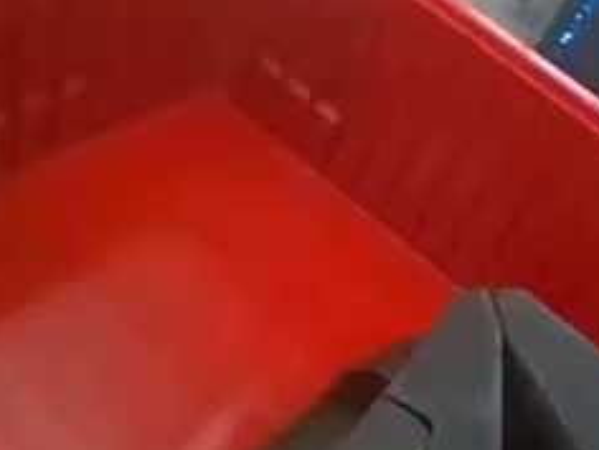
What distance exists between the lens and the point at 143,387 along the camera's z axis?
0.540 m

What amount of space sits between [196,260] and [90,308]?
0.282 feet

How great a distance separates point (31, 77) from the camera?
0.580 meters

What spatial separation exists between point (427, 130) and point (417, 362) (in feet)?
1.813

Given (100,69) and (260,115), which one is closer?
(100,69)

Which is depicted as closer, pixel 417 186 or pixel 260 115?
pixel 417 186

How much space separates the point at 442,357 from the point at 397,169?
0.581 metres

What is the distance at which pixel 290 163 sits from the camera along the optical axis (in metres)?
0.719

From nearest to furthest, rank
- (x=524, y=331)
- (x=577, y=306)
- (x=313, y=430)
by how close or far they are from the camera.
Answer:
(x=524, y=331), (x=313, y=430), (x=577, y=306)

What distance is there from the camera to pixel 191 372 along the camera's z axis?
0.556 metres

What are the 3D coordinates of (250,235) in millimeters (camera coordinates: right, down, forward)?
(-35, 7, 652)

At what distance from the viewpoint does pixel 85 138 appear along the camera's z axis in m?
0.664

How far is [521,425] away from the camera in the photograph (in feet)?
0.288

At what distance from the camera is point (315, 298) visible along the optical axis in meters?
0.628

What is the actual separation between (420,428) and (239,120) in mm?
680

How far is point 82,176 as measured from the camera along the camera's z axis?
64.0 cm

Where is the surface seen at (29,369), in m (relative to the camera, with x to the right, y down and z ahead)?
(-0.157, 0.085, 0.525)

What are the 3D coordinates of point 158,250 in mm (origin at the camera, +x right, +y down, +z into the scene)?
(-97, 17, 615)

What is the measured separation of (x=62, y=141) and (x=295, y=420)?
0.920 ft

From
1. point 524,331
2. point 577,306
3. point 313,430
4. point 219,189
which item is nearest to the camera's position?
point 524,331

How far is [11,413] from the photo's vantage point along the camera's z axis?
504 millimetres

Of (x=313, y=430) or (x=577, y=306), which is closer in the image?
(x=313, y=430)

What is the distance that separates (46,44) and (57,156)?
101mm
